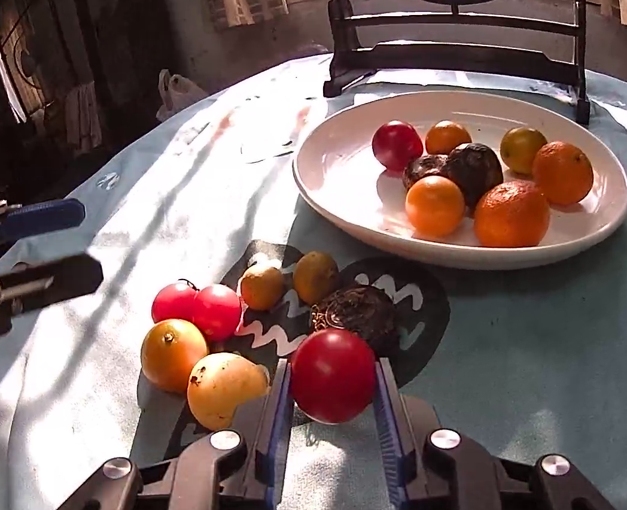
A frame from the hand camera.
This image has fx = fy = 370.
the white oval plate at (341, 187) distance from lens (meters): 0.28
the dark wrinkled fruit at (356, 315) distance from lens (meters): 0.17
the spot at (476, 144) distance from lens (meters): 0.21
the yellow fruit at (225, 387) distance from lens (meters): 0.14
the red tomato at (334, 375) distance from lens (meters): 0.11
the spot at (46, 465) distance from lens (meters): 0.15
